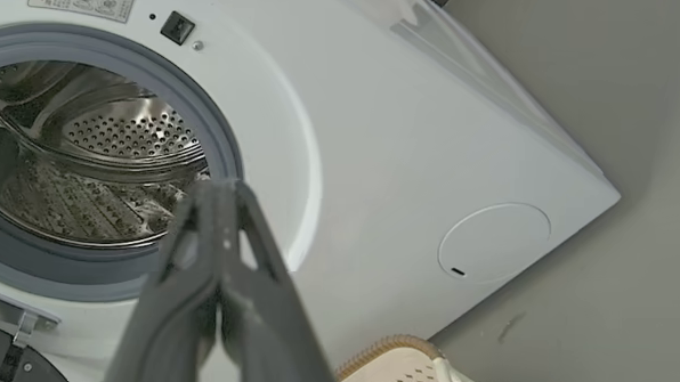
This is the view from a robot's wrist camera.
The z-distance from the camera to the point at (679, 73) is 67.8 centimetres.
In camera coordinates, the point at (105, 285) has a depth of 61.9 centimetres.
From the camera's viewpoint, the closer of the point at (444, 262) and the point at (14, 96) is the point at (444, 262).
The scene depth at the point at (77, 362) is 66.5 centimetres.
Measured point to point, the point at (105, 285) and the point at (14, 96) are 42.4 centimetres apart.
Between the point at (552, 55) and the point at (388, 188), the one that comes first in depth is the point at (388, 188).
